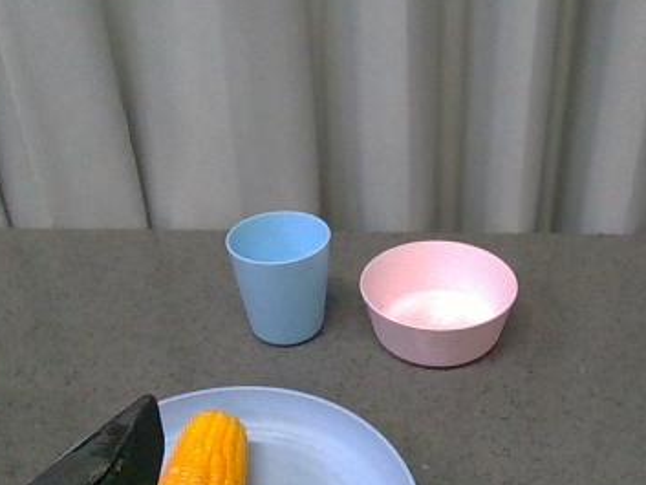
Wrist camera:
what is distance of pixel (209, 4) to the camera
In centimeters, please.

60.8 cm

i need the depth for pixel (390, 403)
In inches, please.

19.7 in

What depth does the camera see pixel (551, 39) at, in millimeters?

615 mm

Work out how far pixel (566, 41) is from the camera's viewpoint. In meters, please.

0.632 m

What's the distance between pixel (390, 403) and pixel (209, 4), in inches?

13.9 in

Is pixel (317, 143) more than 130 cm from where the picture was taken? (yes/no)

No

